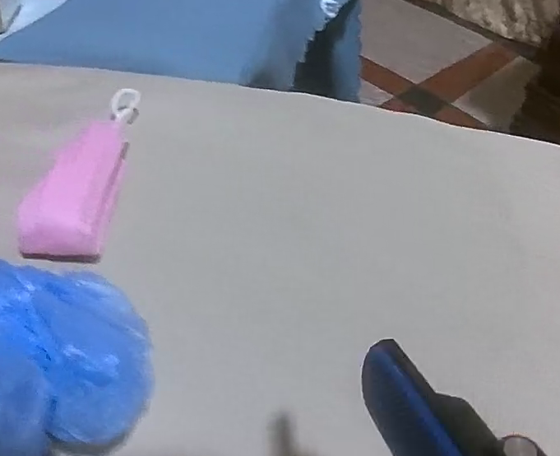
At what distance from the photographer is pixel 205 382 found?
18.3 cm

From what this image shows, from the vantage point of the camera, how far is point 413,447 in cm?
8.7

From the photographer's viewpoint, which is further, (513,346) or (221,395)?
(513,346)

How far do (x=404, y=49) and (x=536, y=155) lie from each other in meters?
1.37

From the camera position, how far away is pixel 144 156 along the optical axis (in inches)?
10.59

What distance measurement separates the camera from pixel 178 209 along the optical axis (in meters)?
0.24

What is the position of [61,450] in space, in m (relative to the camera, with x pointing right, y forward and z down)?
(-0.073, 0.155, 0.081)

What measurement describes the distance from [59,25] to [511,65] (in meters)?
1.60

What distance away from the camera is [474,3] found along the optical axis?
1.78m

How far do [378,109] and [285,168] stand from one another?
0.299 feet

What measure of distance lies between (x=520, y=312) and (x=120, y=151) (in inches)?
8.56

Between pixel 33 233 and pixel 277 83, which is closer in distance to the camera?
pixel 33 233

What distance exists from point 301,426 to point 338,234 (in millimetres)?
99

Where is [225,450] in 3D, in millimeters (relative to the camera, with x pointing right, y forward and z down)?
(-16, 165, 78)

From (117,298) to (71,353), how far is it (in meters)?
0.03

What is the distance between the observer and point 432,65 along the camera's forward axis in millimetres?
1498

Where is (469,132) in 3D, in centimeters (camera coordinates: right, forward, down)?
(13.0, 32.0, -6.1)

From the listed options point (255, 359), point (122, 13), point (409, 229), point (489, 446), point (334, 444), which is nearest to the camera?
point (489, 446)

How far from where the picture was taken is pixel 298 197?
25.8 centimetres

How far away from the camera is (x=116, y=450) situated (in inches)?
6.27

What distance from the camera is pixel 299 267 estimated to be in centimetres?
22.7

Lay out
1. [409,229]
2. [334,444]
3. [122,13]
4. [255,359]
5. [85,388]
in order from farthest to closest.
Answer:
[122,13]
[409,229]
[255,359]
[334,444]
[85,388]

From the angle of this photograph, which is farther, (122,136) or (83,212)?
(122,136)
